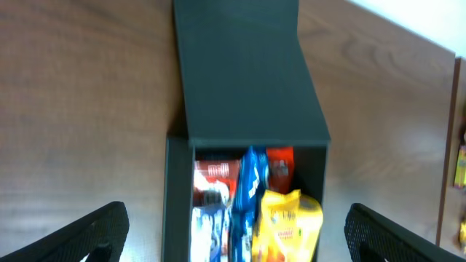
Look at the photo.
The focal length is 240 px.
Input: With respect to the gripper, is the packet near 280,156 located on the left or on the right?
a. right
b. left
Output: a
Input: What's the along-axis gap between the gripper tips and the packet near 280,156?
a. 130 millimetres
b. 232 millimetres
Output: b
